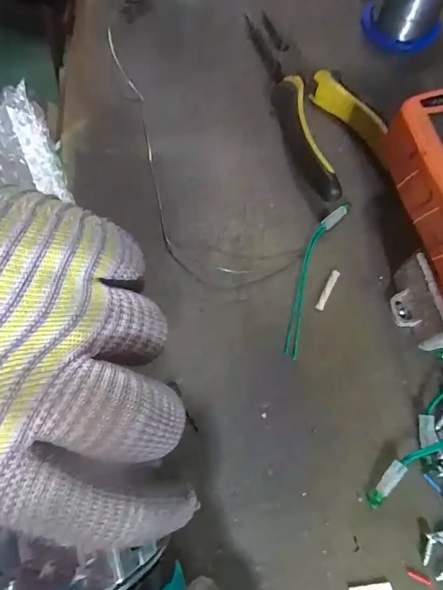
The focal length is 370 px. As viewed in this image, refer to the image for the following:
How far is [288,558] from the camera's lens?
0.578ft

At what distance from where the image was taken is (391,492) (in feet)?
0.609

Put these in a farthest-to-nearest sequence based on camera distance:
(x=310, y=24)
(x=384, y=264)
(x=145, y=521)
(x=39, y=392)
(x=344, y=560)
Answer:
1. (x=310, y=24)
2. (x=384, y=264)
3. (x=344, y=560)
4. (x=145, y=521)
5. (x=39, y=392)

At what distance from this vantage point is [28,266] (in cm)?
9.7

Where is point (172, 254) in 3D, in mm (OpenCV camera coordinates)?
(-31, -25, 232)

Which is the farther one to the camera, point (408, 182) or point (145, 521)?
point (408, 182)

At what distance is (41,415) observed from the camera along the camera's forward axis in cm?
8.4

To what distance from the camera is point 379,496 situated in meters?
0.182

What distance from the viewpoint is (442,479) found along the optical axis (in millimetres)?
186

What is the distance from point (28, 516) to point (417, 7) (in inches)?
15.16

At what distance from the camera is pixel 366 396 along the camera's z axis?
203 mm

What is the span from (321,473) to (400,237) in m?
0.143

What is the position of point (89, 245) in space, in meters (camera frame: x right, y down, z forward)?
(-0.039, -0.015, 0.108)

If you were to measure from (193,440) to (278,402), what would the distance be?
0.050 m

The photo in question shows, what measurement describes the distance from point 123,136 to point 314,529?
262 mm

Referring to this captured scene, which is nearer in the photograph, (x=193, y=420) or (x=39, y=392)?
(x=39, y=392)

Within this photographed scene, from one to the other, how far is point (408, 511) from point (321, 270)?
0.442 feet

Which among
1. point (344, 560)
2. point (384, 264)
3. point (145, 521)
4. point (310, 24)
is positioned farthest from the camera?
point (310, 24)

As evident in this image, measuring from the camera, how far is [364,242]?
233 millimetres

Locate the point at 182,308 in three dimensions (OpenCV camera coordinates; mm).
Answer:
(-23, 8, 219)

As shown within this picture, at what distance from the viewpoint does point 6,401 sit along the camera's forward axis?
8.4cm

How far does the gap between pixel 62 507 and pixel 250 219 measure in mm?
190

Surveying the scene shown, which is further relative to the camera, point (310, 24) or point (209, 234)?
point (310, 24)
